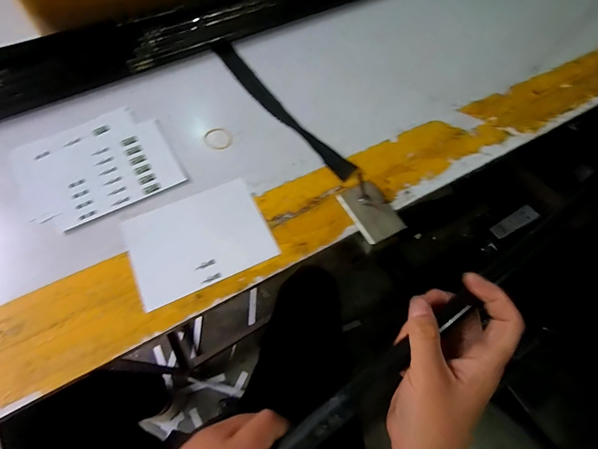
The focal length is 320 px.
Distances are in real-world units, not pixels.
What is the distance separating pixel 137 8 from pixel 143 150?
0.886ft

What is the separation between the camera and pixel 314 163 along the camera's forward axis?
464 millimetres

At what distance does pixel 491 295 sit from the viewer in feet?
0.778

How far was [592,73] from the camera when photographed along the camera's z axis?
57.4cm

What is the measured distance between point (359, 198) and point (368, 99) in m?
0.200

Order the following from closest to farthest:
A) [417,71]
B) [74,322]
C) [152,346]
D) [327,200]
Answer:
1. [74,322]
2. [327,200]
3. [417,71]
4. [152,346]

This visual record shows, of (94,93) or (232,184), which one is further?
(94,93)

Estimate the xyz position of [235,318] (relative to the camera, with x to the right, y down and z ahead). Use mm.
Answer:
(-207, 308, 1054)

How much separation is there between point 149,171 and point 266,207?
17.0cm

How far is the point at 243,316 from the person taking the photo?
105.2 centimetres

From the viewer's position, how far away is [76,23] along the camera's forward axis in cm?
50.3

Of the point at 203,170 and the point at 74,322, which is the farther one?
the point at 203,170

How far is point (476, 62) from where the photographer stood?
0.576 m

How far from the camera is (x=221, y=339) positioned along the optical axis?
1.026m

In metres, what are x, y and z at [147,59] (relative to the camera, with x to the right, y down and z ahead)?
(-0.244, -0.266, 0.517)

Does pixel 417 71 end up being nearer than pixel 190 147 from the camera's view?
No

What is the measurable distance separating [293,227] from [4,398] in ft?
1.118

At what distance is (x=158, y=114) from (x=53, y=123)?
0.481ft

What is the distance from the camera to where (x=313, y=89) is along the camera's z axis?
20.92 inches

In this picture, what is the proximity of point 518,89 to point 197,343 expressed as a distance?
1038 mm

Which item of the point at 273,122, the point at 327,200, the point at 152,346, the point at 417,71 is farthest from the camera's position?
the point at 152,346

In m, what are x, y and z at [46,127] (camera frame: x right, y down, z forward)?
(-0.365, -0.140, 0.463)

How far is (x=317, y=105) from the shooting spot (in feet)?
1.704
